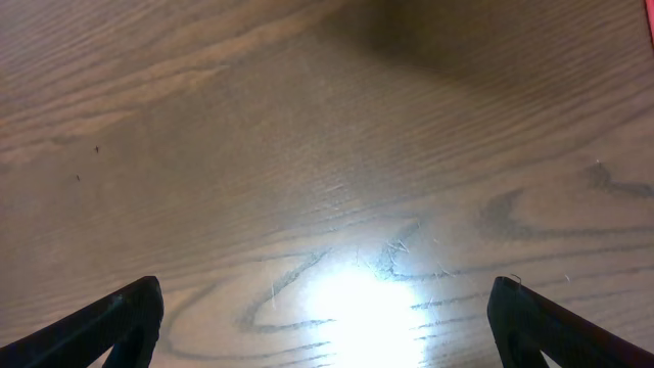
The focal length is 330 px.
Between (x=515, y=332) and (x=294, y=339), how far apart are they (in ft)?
0.843

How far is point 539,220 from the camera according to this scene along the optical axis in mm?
253

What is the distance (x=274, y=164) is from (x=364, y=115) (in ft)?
0.291

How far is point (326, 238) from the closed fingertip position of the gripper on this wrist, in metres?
0.195

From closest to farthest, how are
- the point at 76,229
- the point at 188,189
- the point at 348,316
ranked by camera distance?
the point at 348,316
the point at 188,189
the point at 76,229

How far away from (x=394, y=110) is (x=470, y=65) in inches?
2.58

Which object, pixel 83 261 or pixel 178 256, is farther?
pixel 83 261

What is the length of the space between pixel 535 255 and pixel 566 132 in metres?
0.096

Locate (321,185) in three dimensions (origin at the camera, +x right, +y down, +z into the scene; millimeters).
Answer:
(-2, 3, 287)

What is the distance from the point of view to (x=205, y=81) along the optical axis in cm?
30.0

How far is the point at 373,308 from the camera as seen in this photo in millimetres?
286

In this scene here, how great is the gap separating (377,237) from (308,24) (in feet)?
0.619

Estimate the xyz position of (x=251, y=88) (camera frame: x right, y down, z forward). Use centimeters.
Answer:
(-6.3, -8.3, 29.2)

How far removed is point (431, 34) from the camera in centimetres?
25.7

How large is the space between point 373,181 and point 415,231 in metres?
0.054

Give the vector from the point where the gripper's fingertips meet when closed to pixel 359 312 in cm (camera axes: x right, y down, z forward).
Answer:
(3.1, 7.8, 19.4)

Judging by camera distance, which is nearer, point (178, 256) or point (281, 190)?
point (281, 190)

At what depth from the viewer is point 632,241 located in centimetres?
24.1

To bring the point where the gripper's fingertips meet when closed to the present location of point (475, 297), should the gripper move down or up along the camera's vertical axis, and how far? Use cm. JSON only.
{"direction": "down", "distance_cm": 5.9}

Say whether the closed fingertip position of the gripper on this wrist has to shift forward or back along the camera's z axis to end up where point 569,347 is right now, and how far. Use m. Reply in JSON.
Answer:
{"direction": "back", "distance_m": 0.030}

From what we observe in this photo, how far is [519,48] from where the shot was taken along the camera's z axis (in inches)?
9.66

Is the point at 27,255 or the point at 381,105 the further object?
the point at 27,255

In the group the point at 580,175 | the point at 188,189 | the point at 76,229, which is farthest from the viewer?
the point at 76,229

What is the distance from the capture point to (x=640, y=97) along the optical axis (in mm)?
232

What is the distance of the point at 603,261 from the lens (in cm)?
24.6

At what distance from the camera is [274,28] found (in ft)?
0.928

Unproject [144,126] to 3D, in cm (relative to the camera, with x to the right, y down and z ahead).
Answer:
(-17.3, -5.4, 31.8)
